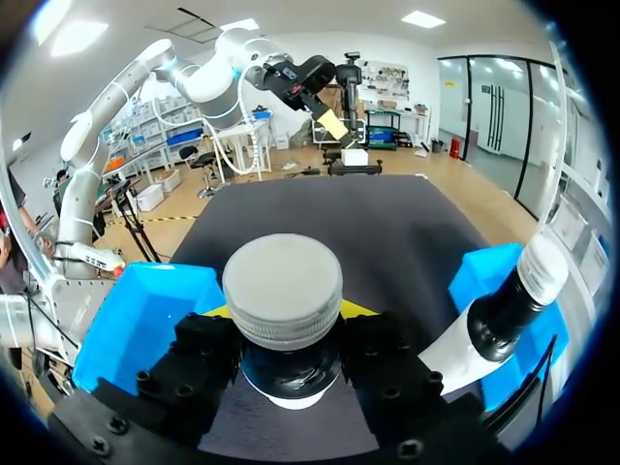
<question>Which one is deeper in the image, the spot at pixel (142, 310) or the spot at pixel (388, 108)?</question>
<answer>spot at pixel (388, 108)</answer>
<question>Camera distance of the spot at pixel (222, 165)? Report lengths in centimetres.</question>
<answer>248</answer>
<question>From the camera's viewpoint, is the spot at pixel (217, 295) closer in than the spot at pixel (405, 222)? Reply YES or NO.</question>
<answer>YES.</answer>
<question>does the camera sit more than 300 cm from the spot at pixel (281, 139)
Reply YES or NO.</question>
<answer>YES.</answer>
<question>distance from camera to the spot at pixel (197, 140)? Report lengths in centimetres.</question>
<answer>354</answer>
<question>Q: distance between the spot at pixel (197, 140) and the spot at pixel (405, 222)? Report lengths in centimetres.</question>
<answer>425</answer>
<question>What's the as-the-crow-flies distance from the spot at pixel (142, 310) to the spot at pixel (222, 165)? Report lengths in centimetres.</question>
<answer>254</answer>
